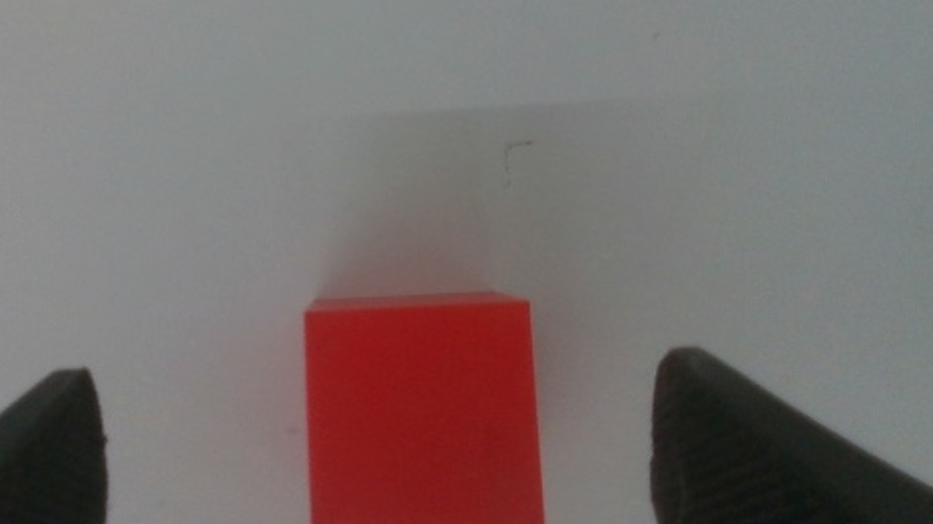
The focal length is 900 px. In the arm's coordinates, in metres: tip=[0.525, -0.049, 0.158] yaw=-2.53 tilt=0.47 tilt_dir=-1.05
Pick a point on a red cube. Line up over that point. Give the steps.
Red cube: pixel (421, 421)
Where the gripper would land: (364, 378)
Gap right in the picture ≈ 0.012 m
Gap up in the picture ≈ -0.009 m
Picture right, in the arm's axes = (cos(yaw), sin(yaw)) = (cos(-2.53), sin(-2.53)) = (-0.819, -0.574)
Picture up, in the arm's axes = (-sin(yaw), cos(yaw)) = (0.574, -0.819)
Move = gap right × picture right + gap up × picture up = 0.012 × (-0.819, -0.574) + (-0.009) × (0.574, -0.819) = (-0.015, 0.000) m
New position = tip + move = (0.525, -0.049) + (-0.015, 0.000) = (0.510, -0.049) m
Distance to move = √((-0.015)² + 0.000²) = 0.015 m
Lined up to begin with (within 0.02 m)? 0.015 < 0.02, so yes
